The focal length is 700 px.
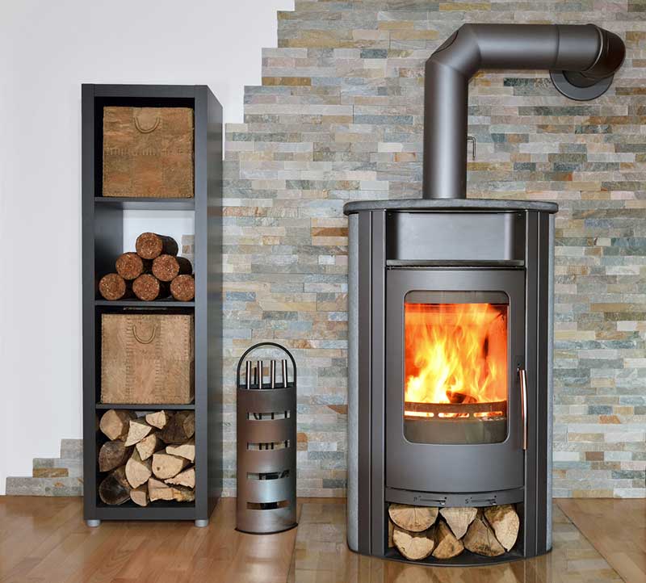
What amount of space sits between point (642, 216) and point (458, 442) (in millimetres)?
1391

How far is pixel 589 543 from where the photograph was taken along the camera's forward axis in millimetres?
2477

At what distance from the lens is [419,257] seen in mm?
2318

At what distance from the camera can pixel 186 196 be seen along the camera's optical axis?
8.68 feet

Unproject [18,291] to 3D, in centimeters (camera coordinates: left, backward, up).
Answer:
(129, -296, 0)

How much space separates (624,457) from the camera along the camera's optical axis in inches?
117

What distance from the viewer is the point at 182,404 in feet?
8.71

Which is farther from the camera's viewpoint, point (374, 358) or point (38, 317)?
point (38, 317)

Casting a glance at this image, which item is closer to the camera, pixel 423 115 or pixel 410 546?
pixel 410 546

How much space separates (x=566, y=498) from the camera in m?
2.97

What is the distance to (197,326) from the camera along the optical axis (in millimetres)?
2631

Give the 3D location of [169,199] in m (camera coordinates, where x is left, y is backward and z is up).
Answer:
(0.58, -2.63, 0.35)

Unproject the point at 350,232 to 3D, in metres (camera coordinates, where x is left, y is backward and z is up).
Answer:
(-0.10, -2.39, 0.20)

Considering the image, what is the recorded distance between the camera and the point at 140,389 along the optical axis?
105 inches

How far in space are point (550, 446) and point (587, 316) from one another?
80 centimetres

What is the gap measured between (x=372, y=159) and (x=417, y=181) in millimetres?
211

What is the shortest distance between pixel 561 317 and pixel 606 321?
19 cm

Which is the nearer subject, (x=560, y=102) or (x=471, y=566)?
(x=471, y=566)

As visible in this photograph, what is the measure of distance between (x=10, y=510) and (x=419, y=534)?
1649 mm

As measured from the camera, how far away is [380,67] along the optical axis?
2959mm

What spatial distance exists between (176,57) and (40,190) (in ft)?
2.64
